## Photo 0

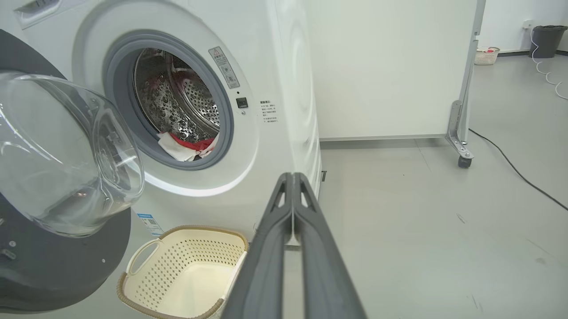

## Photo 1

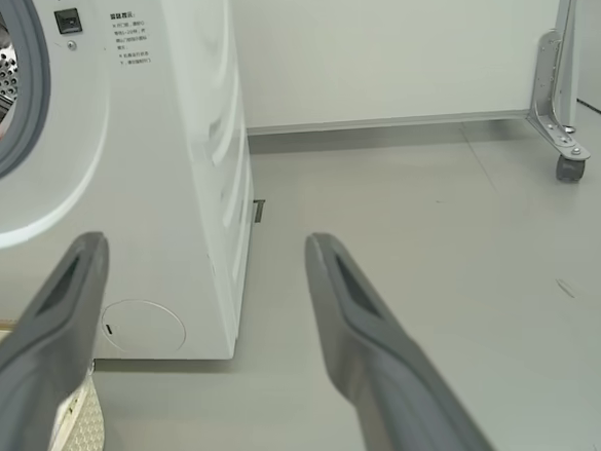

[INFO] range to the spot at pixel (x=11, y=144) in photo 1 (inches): 17.4
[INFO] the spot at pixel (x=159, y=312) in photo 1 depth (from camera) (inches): 21.9
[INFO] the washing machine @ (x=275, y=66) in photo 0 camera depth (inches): 14.1
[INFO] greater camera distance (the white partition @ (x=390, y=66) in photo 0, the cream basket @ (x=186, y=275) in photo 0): white partition
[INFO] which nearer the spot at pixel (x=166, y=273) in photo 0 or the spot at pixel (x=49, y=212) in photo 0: spot at pixel (x=49, y=212) in photo 0
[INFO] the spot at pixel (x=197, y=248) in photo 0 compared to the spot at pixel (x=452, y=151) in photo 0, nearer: spot at pixel (x=197, y=248) in photo 0
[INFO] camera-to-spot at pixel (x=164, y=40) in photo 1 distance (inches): 15.2
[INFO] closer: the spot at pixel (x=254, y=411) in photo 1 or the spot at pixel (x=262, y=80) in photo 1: spot at pixel (x=254, y=411) in photo 1
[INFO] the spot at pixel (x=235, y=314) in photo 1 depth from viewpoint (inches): 24.3
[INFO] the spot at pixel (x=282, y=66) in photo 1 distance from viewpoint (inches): 38.0
